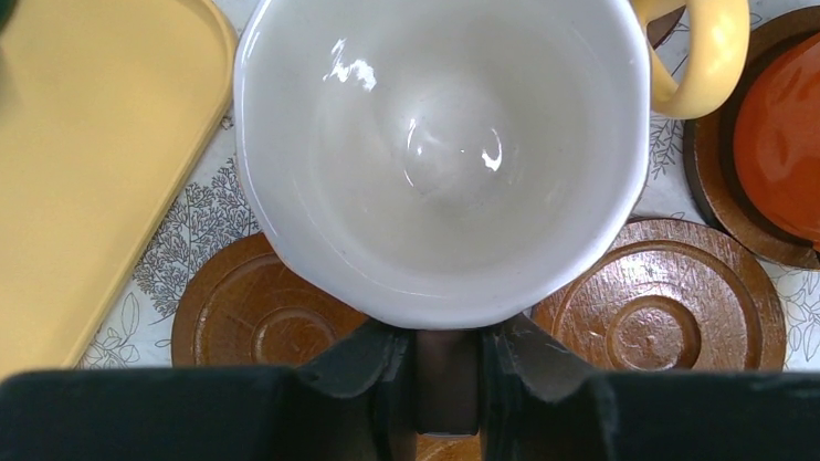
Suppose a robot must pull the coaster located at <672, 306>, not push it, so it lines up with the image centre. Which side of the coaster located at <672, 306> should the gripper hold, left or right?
left
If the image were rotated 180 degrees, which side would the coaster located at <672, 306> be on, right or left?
left
